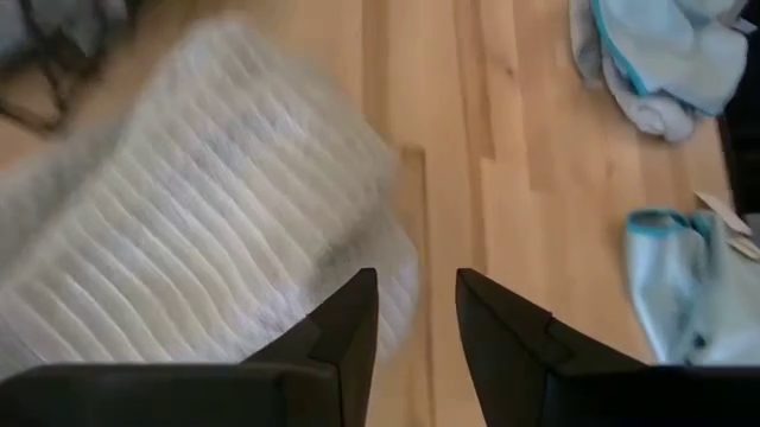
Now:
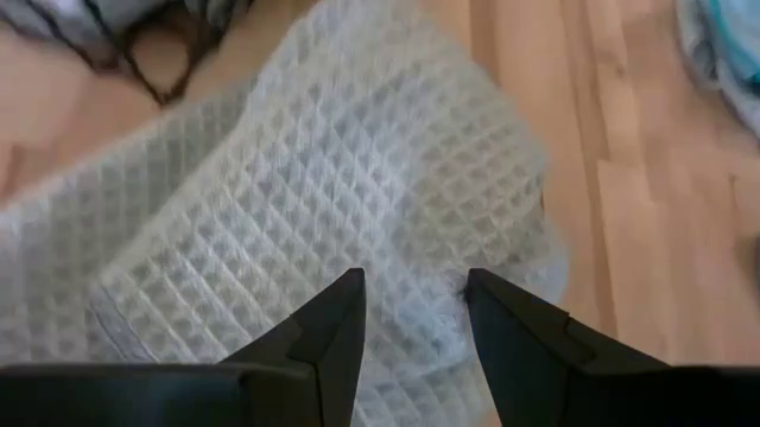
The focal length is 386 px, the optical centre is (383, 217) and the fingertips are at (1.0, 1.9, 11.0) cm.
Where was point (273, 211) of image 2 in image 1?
[147, 232]
